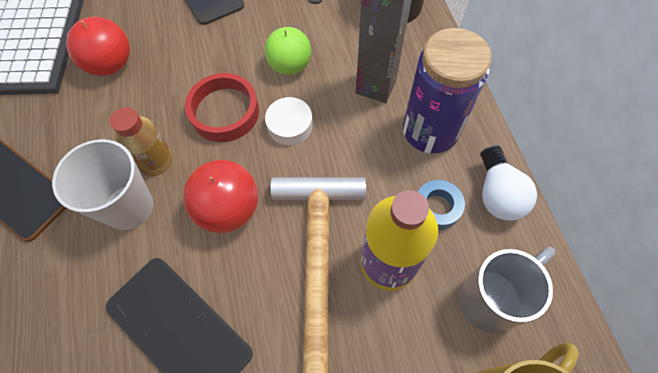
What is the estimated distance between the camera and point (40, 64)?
628 mm

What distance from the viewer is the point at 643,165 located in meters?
0.83

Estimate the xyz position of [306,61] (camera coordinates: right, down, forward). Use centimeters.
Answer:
(-3.0, -16.4, 60.9)

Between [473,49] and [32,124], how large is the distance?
21.94 inches

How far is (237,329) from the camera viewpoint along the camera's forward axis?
1.627 ft

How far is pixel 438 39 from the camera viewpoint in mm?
468

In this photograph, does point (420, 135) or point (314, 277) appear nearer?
point (314, 277)

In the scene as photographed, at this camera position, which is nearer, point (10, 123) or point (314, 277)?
point (314, 277)

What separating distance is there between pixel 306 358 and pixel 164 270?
0.19 m

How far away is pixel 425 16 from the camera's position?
0.68m

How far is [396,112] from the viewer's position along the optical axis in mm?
609

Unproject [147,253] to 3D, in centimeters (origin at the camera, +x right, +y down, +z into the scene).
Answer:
(-20.9, 7.7, 53.2)

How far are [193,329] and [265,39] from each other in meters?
0.41

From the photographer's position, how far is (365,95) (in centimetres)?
61.7

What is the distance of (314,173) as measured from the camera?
0.57 meters

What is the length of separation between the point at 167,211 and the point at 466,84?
36.8cm

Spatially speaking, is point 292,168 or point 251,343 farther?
point 292,168
